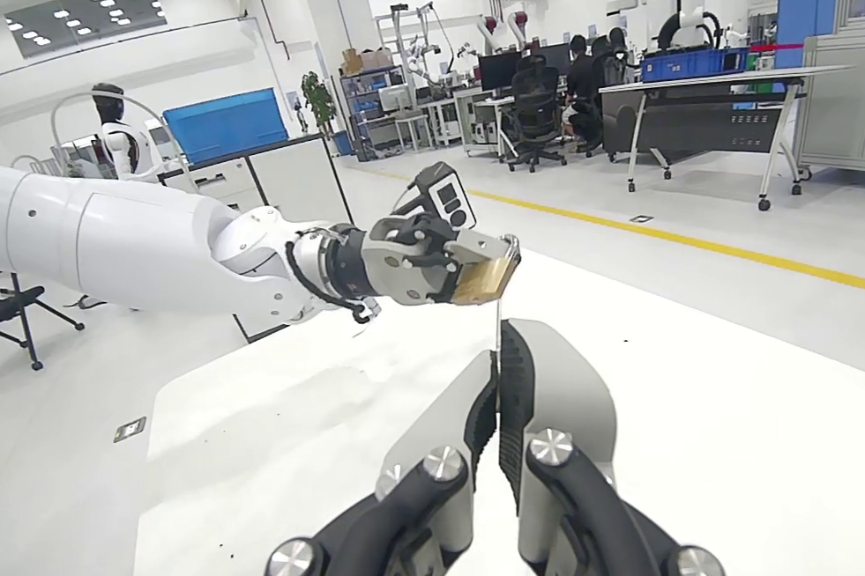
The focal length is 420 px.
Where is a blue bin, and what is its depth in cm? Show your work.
Pixel: (245, 121)
Edges: (176, 138), (279, 111)
Apparent size = √((279 − 176)² + (138 − 111)²) = 106 px
Physical size ≈ 51.4 cm
Depth = focal length × physical size ÷ apparent size = 420 × 51.4 ÷ 106 = 203.7 cm
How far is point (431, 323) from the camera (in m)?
0.589
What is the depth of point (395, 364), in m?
0.521
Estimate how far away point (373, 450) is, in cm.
40.1
